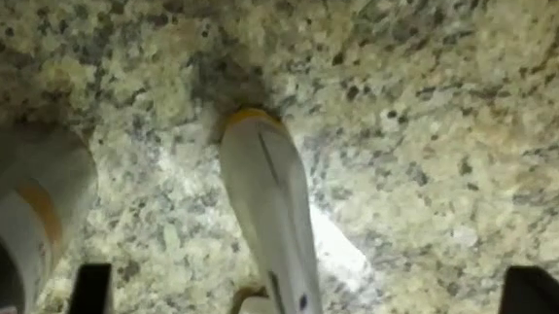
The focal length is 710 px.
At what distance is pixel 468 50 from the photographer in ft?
1.012

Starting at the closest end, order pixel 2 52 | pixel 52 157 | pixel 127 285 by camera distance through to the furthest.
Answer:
pixel 52 157
pixel 2 52
pixel 127 285

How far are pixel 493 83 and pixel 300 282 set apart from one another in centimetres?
18.5

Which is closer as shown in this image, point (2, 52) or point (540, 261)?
point (2, 52)

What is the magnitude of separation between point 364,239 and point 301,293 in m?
0.170

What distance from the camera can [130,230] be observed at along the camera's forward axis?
0.313 m

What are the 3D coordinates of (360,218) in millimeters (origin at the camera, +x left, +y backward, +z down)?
(-35, -320, 27)

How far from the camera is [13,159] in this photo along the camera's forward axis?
234mm

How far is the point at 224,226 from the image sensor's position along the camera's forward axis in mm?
316

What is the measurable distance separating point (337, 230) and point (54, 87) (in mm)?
138

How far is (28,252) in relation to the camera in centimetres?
19.0

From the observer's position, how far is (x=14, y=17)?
11.39 inches

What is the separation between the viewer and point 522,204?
32.5 centimetres

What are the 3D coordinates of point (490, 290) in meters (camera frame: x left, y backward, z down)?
(-0.093, -0.333, 0.060)

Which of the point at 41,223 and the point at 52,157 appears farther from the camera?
the point at 52,157

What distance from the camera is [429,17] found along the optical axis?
11.99 inches

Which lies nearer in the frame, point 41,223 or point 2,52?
point 41,223

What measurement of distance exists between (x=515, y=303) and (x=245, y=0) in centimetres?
17.8

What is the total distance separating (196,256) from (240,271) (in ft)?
0.069

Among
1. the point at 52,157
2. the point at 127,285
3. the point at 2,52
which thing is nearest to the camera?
the point at 52,157

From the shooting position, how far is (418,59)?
1.009ft

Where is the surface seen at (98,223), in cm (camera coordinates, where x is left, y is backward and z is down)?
(8.1, -31.1, 3.0)

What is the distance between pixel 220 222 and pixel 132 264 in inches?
1.77
